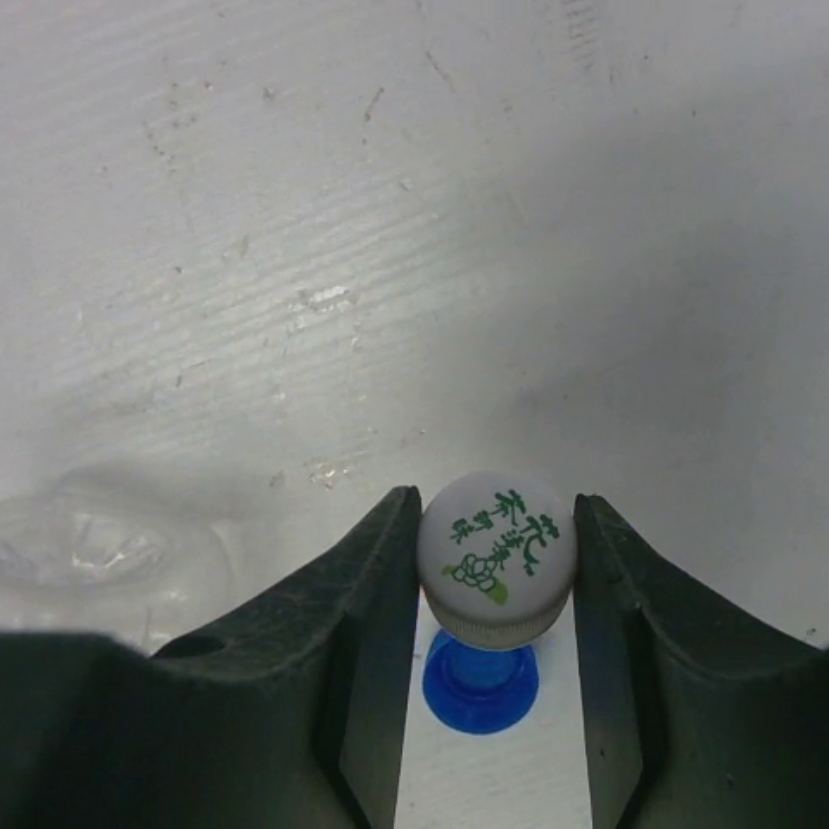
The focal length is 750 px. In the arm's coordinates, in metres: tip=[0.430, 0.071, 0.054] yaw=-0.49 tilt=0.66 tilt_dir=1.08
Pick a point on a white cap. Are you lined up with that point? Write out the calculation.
White cap: at (498, 536)
Spot straight below the gripper: (495, 505)
Gap right in the image ≈ 0.001 m
Gap up in the image ≈ 0.002 m
Image right, in the arm's axes = (cos(yaw), sin(yaw)) = (cos(-0.49), sin(-0.49)) = (0.882, -0.471)
Image up, in the arm's axes = (-sin(yaw), cos(yaw)) = (0.471, 0.882)
Move = gap right * image right + gap up * image up = 0.001 * (0.882, -0.471) + 0.002 * (0.471, 0.882) = (0.002, 0.001) m
New position = tip + move = (0.430, 0.071) + (0.002, 0.001) = (0.432, 0.072) m
Distance to move = sqrt(0.002^2 + 0.001^2) = 0.002 m
Lined up (within 0.02 m)? 0.002 < 0.02, so yes
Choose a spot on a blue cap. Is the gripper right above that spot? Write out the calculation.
Blue cap: at (482, 683)
Spot straight below the gripper: (495, 505)
Gap right in the image ≈ -0.004 m
Gap up in the image ≈ -0.065 m
Image right, in the arm's axes = (cos(yaw), sin(yaw)) = (cos(-0.49), sin(-0.49)) = (0.882, -0.471)
Image up, in the arm's axes = (-sin(yaw), cos(yaw)) = (0.471, 0.882)
Move = gap right * image right + gap up * image up = -0.004 * (0.882, -0.471) + (-0.065) * (0.471, 0.882) = (-0.034, -0.055) m
New position = tip + move = (0.430, 0.071) + (-0.034, -0.055) = (0.396, 0.016) m
Distance to move = sqrt((-0.034)^2 + (-0.055)^2) = 0.065 m
Lined up (within 0.02 m)? 0.065 >= 0.02, so no
